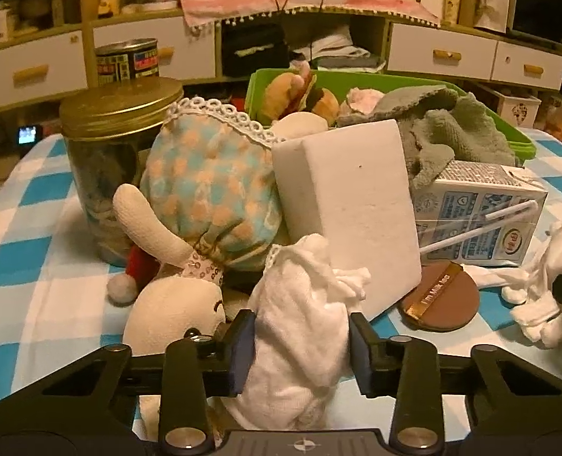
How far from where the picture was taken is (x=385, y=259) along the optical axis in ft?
0.648

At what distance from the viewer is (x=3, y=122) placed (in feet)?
3.791

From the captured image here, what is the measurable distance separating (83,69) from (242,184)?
106.9 cm

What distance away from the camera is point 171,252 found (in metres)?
0.163

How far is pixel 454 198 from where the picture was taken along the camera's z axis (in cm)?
21.9

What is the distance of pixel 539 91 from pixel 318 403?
1810mm

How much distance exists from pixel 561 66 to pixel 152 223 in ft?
6.083

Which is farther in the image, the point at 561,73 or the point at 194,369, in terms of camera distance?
the point at 561,73

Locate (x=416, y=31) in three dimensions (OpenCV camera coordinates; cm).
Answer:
(43.6, -64.9, 112.0)

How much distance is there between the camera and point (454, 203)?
0.221 meters

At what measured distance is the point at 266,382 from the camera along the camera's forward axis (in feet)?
0.411

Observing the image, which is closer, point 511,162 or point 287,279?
point 287,279

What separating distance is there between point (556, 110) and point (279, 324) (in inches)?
69.07

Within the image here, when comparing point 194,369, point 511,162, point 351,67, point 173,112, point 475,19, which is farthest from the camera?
point 475,19

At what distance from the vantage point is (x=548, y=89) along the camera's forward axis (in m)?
1.355

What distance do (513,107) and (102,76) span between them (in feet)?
5.184

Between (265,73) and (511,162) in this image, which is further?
(265,73)

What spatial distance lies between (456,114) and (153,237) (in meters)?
0.225

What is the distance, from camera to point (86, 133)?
0.195 metres

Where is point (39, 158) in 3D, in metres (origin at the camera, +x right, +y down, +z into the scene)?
(-0.287, -0.081, 0.397)

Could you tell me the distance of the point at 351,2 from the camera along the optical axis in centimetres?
107.3

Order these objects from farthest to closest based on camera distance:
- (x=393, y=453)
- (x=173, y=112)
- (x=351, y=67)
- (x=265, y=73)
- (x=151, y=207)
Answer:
(x=351, y=67), (x=265, y=73), (x=173, y=112), (x=151, y=207), (x=393, y=453)

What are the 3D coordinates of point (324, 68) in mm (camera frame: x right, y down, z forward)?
(129, -491, 1133)
